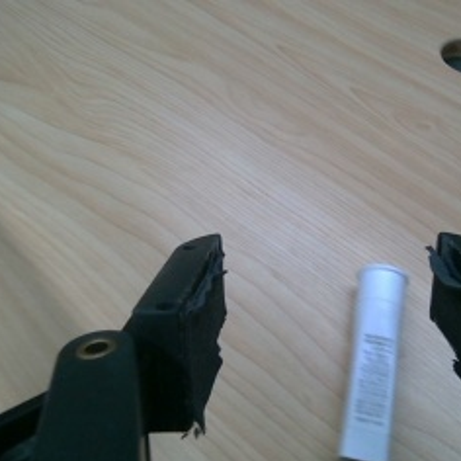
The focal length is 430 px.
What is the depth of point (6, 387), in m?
0.199
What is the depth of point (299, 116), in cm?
30.3
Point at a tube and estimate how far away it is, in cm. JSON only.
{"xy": [376, 360], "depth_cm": 18.9}
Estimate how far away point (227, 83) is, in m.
0.319
